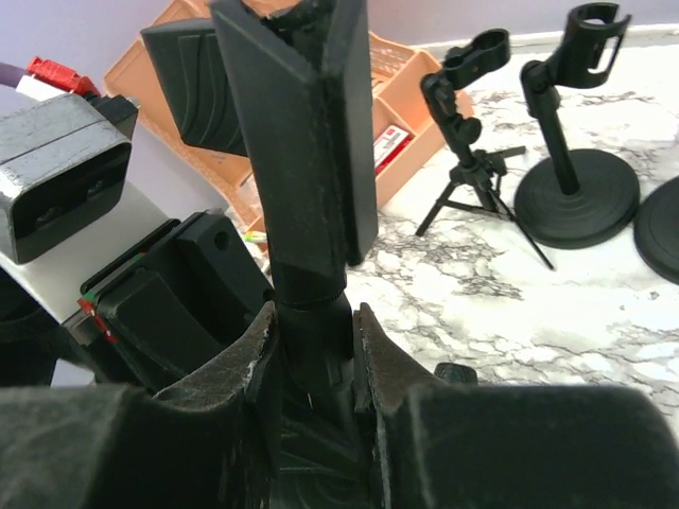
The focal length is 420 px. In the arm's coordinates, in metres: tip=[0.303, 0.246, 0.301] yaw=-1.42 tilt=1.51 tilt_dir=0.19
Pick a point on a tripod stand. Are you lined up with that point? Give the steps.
Tripod stand: pixel (468, 63)
Where the gripper would land if lowered vertically: (517, 449)
Offset right in the image: about 0.069 m, ignoring height (the point only appears left of the landing spot because of the viewpoint)
Offset up in the image: about 0.231 m
Image right, in the arm's axes = (cos(yaw), sin(yaw)) = (cos(-1.42), sin(-1.42)) = (0.150, -0.989)
Image up, in the arm's axes = (-sin(yaw), cos(yaw)) = (0.989, 0.150)
Move = offset right * image right + offset up * image up = 0.069 * (0.150, -0.989) + 0.231 * (0.989, 0.150) = (0.239, -0.034) m
New position = tip + move = (0.303, 0.246) + (0.239, -0.034) = (0.542, 0.212) m
Distance to move = sqrt(0.239^2 + (-0.034)^2) = 0.241 m
Lined up (within 0.02 m)? 0.241 >= 0.02, so no
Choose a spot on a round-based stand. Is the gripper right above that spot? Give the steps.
Round-based stand: pixel (580, 220)
Where the gripper would land if lowered vertically: (517, 449)
Offset right in the image: about 0.110 m
Offset up in the image: about 0.186 m
Image right, in the arm's axes = (cos(yaw), sin(yaw)) = (cos(-1.42), sin(-1.42)) = (0.150, -0.989)
Image up, in the arm's axes = (-sin(yaw), cos(yaw)) = (0.989, 0.150)
Move = offset right * image right + offset up * image up = 0.110 * (0.150, -0.989) + 0.186 * (0.989, 0.150) = (0.200, -0.081) m
New position = tip + move = (0.303, 0.246) + (0.200, -0.081) = (0.503, 0.165) m
Distance to move = sqrt(0.200^2 + (-0.081)^2) = 0.216 m
Lined up (within 0.02 m)? 0.216 >= 0.02, so no
